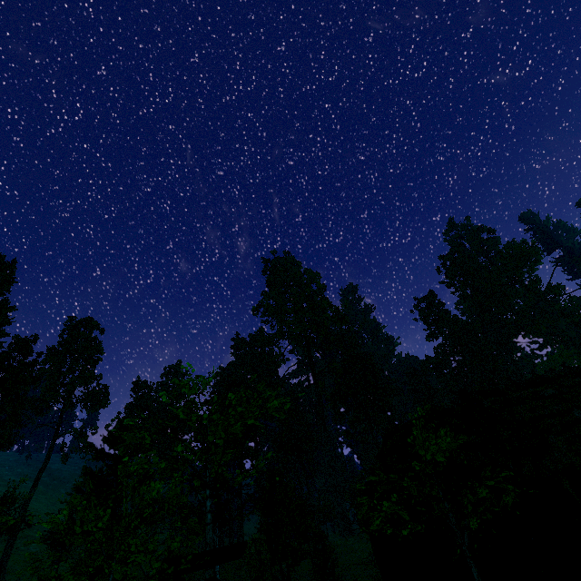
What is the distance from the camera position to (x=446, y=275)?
6262 cm

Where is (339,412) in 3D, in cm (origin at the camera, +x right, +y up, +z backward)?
(864, -2132, -5072)

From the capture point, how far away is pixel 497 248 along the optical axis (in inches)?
2685

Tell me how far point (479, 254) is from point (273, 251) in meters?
52.5

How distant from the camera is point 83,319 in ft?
152

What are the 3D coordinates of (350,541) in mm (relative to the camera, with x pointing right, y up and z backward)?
(7351, -30566, -35375)

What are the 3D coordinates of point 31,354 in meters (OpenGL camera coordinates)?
(-33.76, -8.34, -37.84)

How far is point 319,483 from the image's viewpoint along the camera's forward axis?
7569cm

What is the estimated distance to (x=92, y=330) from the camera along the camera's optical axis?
46.4 meters

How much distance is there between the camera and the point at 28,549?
132 ft

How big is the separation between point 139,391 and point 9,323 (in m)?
20.4

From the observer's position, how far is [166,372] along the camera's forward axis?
189ft

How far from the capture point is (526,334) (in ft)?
185

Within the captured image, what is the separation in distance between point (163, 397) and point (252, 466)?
8421 millimetres

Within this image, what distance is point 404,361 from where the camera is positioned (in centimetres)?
7912

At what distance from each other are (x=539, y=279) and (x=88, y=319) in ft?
286
